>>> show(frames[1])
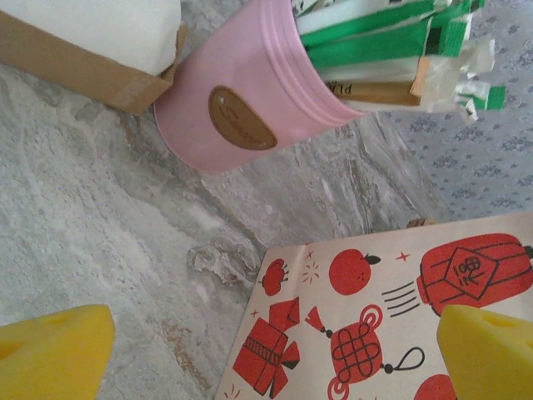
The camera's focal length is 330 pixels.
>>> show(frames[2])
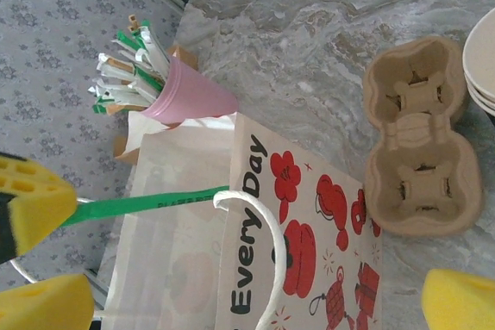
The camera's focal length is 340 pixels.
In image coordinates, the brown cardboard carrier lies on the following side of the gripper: right.
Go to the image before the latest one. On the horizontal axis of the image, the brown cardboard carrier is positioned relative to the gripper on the left.
